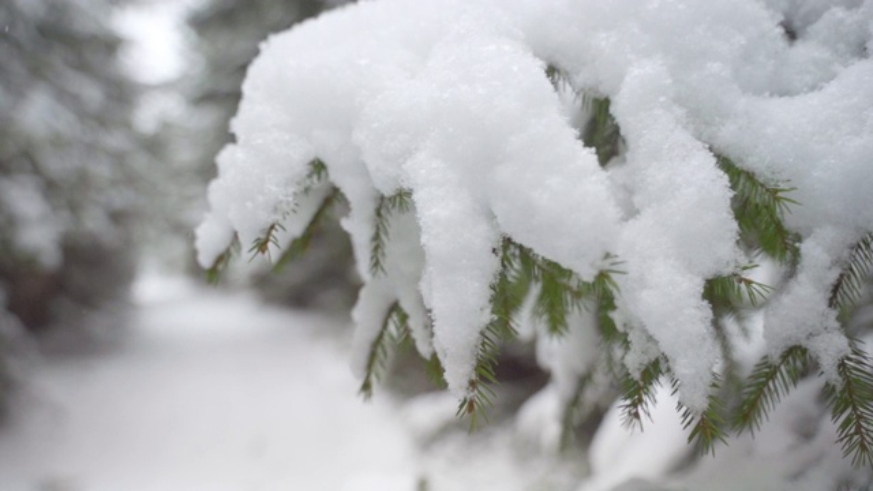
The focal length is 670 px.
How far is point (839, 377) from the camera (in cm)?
27.4
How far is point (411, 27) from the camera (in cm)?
33.0
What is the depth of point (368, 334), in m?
0.369
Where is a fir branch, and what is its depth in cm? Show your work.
Pixel: (497, 330)
Endpoints: (471, 430), (519, 246)
Apparent size = √((519 − 471)² + (430 − 246)²) = 190 px
Real size ≈ 8.5 cm
Distance = focal length × real size / apparent size = 670 × 8.5 / 190 = 30.0 cm
